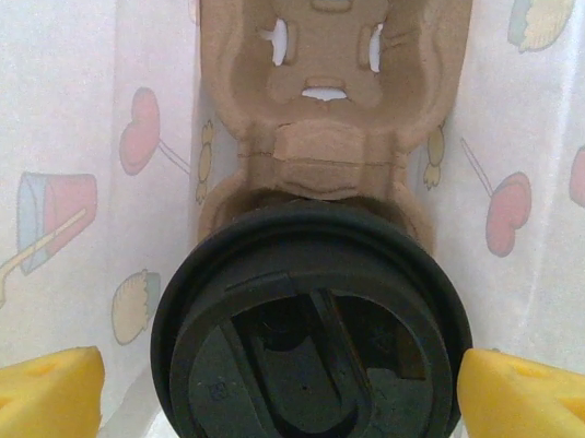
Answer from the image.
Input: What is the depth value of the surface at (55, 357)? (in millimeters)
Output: 83 millimeters.
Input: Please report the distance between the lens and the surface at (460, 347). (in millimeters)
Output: 103 millimeters.
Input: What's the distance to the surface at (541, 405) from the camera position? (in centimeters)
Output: 6.8 centimeters.
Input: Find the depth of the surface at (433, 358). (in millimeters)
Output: 93 millimeters.
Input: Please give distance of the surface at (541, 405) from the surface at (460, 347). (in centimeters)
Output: 3.4 centimeters.
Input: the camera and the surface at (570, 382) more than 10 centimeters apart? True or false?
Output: False.
